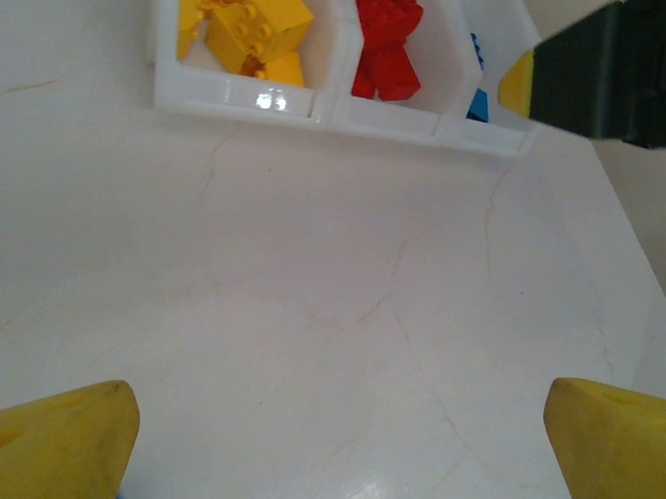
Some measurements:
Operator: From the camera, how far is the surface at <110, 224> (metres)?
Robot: The surface at <110, 224> sits about 0.241 m away.
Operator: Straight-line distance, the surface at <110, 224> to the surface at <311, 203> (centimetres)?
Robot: Looks like 13.8 cm.
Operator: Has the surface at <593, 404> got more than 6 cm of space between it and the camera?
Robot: yes
